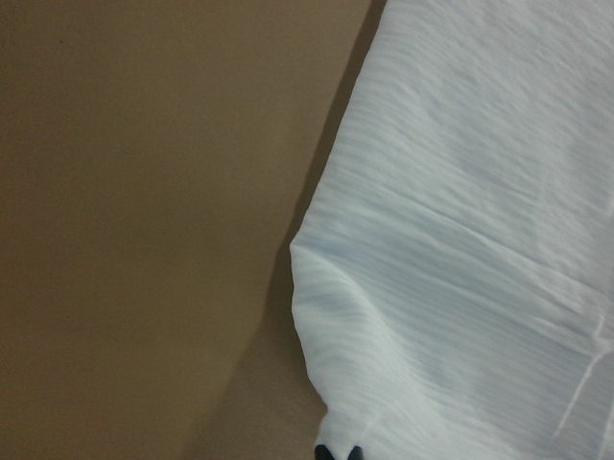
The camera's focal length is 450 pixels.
Operator: If I drew a straight line from the surface at (216,333) to the surface at (49,201), how long would it be? Use millimetres.
Robot: roughly 86 millimeters
Operator: Tell me the distance from the camera to the surface at (500,17). Use millimetres.
Robot: Depth: 218 millimeters.
Operator: How far does the surface at (216,333) lie from the point of view of this shot? Use millimetres.
Robot: That's 193 millimeters.
Operator: Measure the surface at (49,149) to the surface at (248,287), straight line. Use millimetres.
Robot: Close to 98 millimeters.
Operator: How far does the surface at (158,75) lie from the point of view of this shot? Use millimetres.
Robot: Roughly 187 millimeters.
Operator: Depth to the surface at (49,149), please. Use millimetres.
Robot: Somewhere near 178 millimeters.
